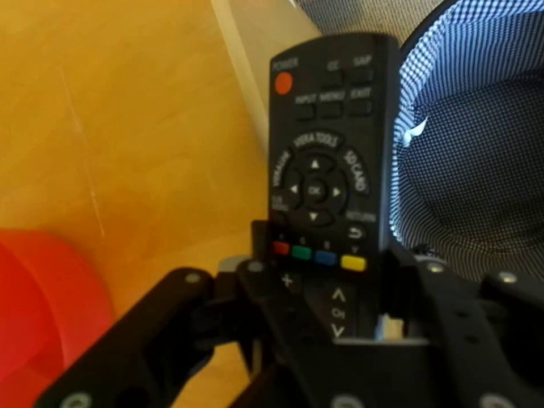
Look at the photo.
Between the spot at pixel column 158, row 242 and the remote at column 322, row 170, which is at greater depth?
The spot at pixel column 158, row 242
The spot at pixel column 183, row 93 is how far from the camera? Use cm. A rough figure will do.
19 centimetres
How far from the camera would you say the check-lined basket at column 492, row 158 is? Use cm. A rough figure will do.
79 centimetres
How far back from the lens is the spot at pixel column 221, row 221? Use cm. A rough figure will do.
19 centimetres
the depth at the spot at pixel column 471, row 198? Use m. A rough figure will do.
0.82 metres
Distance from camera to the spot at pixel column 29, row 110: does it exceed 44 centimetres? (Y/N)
N
